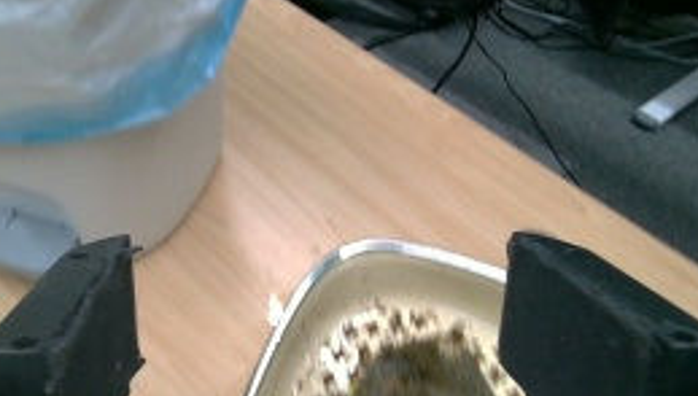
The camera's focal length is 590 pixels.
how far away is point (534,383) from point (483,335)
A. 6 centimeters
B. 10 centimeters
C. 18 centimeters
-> C
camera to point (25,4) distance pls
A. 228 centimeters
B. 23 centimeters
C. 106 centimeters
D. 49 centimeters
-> B
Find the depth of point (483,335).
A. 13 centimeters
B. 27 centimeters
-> B
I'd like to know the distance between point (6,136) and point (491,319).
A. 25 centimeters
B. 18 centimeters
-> A
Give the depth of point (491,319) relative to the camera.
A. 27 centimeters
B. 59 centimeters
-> A
